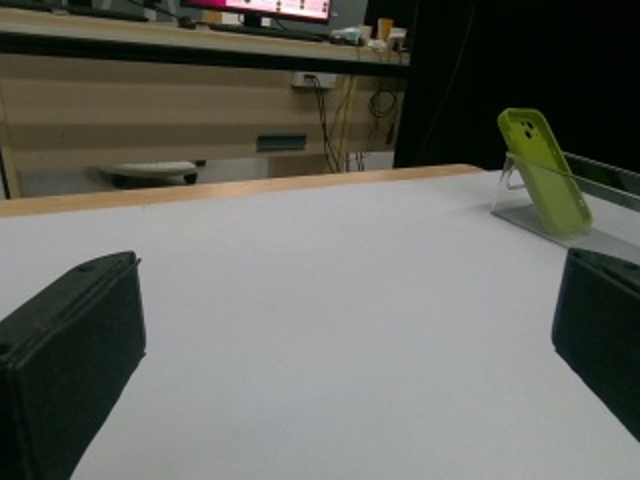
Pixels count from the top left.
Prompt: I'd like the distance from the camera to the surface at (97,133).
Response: Approximately 130.3 cm

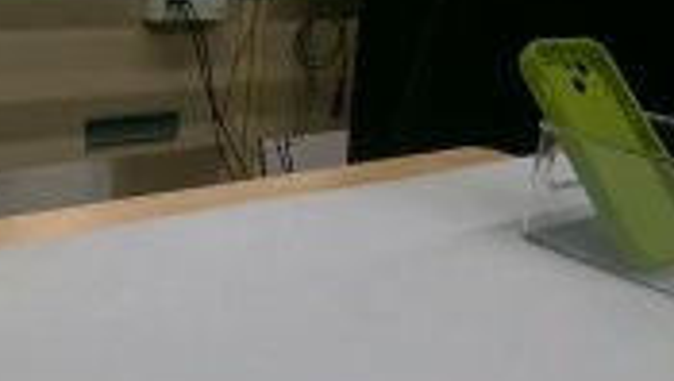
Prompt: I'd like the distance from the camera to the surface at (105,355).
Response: Approximately 34.3 cm

